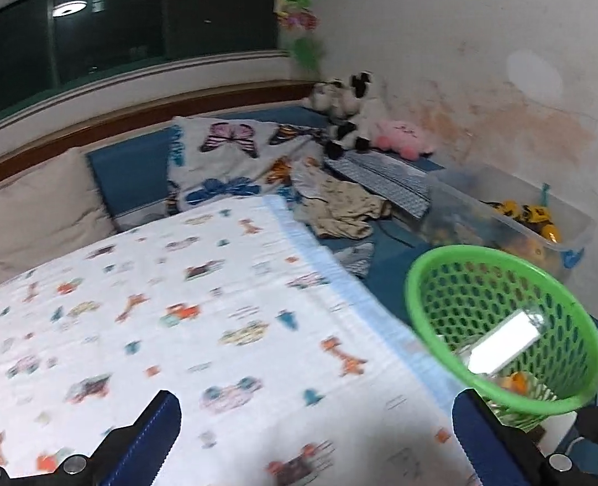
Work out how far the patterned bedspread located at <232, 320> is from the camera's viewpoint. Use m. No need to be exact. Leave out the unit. 0.35
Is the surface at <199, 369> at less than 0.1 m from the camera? No.
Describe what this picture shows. A gripper's two dark fingers are in front of a white sheet printed with animals and vehicles, with pillows, clothes, stuffed toys and two containers of items beyond it.
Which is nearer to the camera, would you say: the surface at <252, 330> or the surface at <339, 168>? surface at <252, 330>
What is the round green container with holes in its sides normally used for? Holding or carrying things
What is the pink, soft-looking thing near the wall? It is a stuffed toy.
